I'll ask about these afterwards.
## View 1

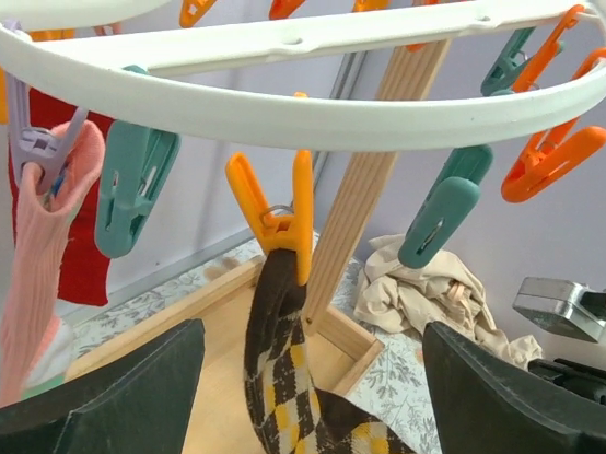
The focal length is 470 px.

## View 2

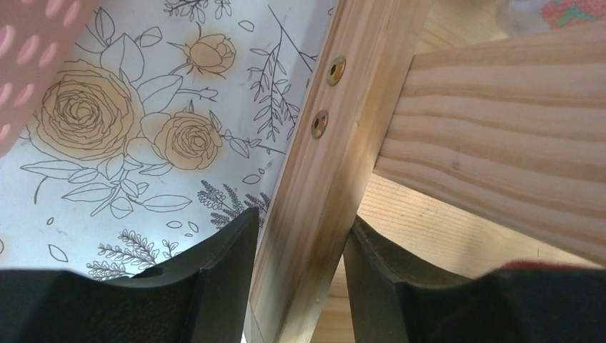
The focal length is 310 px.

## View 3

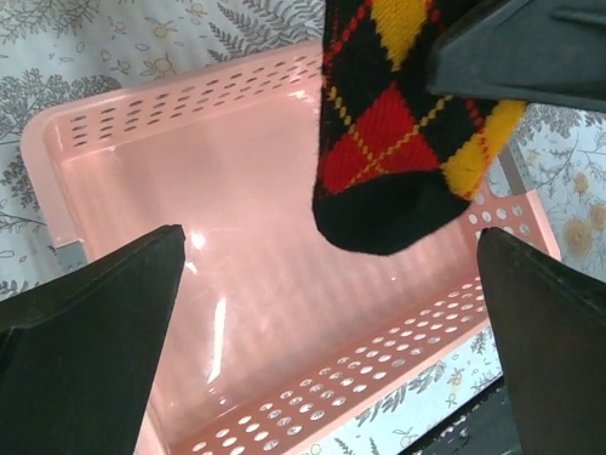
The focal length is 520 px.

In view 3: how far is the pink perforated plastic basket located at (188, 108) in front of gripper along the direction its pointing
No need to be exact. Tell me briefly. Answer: Approx. 0.16 metres.
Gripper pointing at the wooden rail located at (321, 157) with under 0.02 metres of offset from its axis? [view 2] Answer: nope
